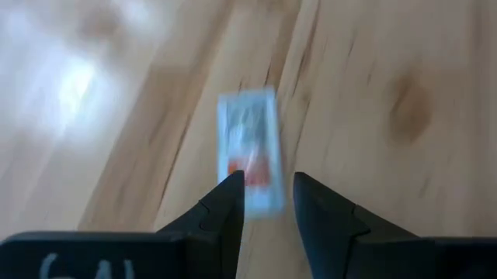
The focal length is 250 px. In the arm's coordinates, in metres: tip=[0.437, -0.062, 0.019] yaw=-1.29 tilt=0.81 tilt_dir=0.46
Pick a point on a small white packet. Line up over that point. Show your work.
Small white packet: pixel (249, 154)
Going straight down, the gripper lands at: (275, 191)
Error right in the picture ≈ -0.012 m
Error up in the picture ≈ 0.019 m
Picture right, in the arm's axes = (cos(yaw), sin(yaw)) = (cos(-1.29), sin(-1.29)) = (0.277, -0.961)
Picture up, in the arm's axes = (-sin(yaw), cos(yaw)) = (0.961, 0.277)
Move = error right × picture right + error up × picture up = -0.012 × (0.277, -0.961) + 0.019 × (0.961, 0.277) = (0.015, 0.017) m
New position = tip + move = (0.437, -0.062) + (0.015, 0.017) = (0.452, -0.045) m
Length of the move = √(0.015² + 0.017²) = 0.023 m
Lined up before moving (within 0.02 m)? 0.023 ≥ 0.02, so no
